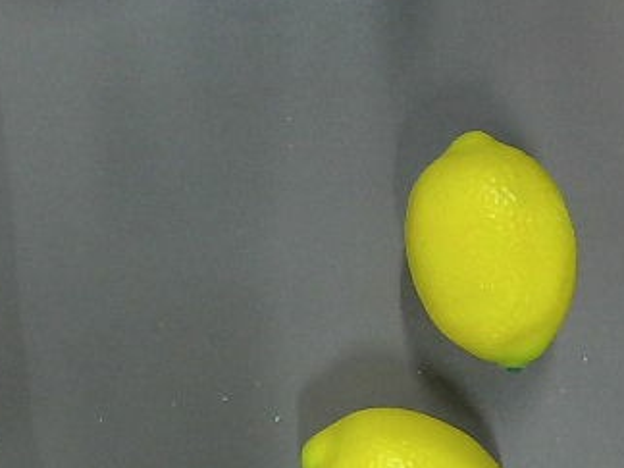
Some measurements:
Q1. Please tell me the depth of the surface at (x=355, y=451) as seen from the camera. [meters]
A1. 0.331

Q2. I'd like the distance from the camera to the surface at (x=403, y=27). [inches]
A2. 15.6

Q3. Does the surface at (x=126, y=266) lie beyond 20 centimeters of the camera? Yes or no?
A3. yes

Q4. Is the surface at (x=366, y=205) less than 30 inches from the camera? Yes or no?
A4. yes

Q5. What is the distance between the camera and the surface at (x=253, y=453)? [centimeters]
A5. 38.2

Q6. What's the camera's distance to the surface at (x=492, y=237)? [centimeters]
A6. 32.7

